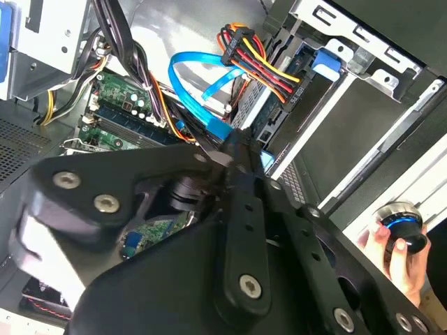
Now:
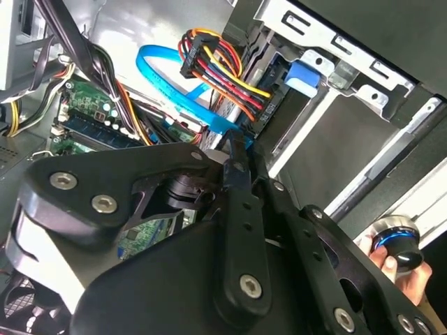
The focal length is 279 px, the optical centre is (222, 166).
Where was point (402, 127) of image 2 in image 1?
[411, 105]
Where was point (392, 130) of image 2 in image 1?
[401, 110]
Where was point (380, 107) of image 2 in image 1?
[392, 89]
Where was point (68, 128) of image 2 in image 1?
[99, 117]
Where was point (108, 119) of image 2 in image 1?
[135, 109]
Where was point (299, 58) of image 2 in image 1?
[324, 46]
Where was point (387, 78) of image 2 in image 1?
[399, 62]
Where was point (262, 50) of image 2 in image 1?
[286, 42]
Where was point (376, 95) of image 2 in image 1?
[388, 78]
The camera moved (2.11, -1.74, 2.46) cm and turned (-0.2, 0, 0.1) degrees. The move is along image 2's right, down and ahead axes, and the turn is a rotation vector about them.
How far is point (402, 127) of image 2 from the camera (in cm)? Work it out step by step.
Match in image 1: (411, 105)
Lens distortion: small
Corrected for the turn = (411, 105) rotated by (0.2, 0, -0.1) degrees = (411, 104)
Shift in y = 104 - 127 = -23 px
Pixels from centre = 104 - 166 = -62 px
Depth = (focal length * move down - pixels from centre * move ahead) / shift = (279 * (-1.74) - (-62) * 2.46) / (-23) = (-485.46 - (-152.52)) / (-23) = -332.94 / (-23) = 14.5 cm
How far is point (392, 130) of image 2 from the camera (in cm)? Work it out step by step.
Match in image 1: (401, 110)
Lens distortion: small
Corrected for the turn = (401, 110) rotated by (0.2, 0, -0.1) degrees = (401, 109)
Shift in y = 109 - 130 = -21 px
Pixels from centre = 109 - 166 = -57 px
Depth = (focal length * move down - pixels from centre * move ahead) / shift = (279 * (-1.74) - (-57) * 2.46) / (-21) = (-485.46 - (-140.22)) / (-21) = -345.24 / (-21) = 16.4 cm
